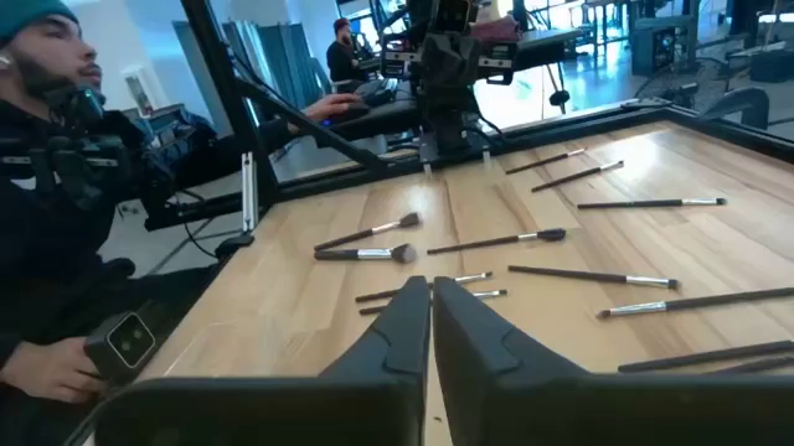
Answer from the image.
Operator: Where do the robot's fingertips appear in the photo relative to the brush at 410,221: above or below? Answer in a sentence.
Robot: In the photo, the robot's fingertips are below the brush at 410,221.
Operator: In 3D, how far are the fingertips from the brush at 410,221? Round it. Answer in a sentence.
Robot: The brush at 410,221 is 44 centimetres away.
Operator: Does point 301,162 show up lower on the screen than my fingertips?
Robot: No.
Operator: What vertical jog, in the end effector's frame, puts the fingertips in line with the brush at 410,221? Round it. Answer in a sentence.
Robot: Go 13 centimetres down.
